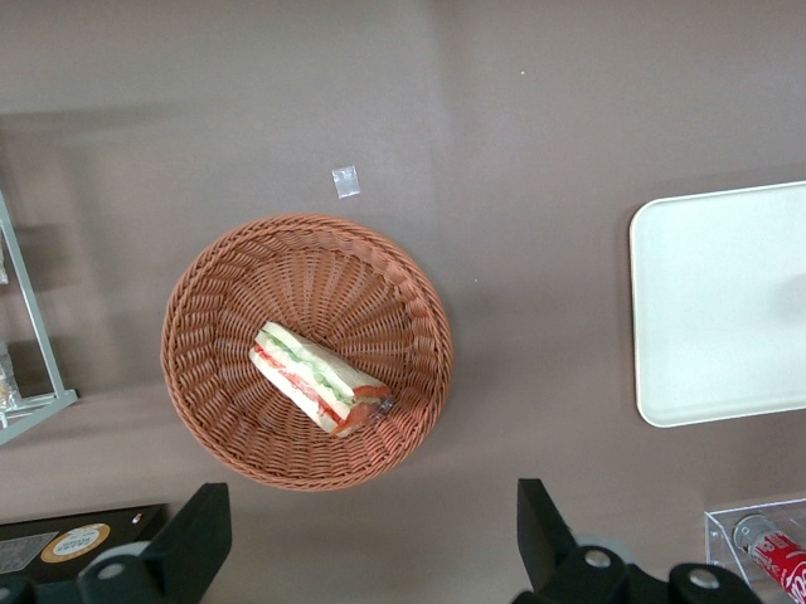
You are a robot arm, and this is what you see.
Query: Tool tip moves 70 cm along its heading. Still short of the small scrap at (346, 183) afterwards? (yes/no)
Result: No.
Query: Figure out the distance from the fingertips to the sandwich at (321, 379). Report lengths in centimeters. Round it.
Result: 30
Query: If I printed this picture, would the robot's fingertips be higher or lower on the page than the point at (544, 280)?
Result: Lower.
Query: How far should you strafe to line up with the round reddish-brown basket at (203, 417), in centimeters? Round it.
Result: left 20
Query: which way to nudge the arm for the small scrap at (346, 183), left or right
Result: left
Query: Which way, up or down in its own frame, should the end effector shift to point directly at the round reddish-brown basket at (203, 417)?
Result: down
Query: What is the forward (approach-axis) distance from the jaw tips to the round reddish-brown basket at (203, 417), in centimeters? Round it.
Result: 34
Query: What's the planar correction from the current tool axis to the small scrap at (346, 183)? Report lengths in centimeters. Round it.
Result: left 5, up 13
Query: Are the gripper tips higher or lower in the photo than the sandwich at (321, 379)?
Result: Lower.
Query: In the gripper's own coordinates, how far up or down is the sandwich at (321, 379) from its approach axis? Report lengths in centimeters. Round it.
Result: down 6
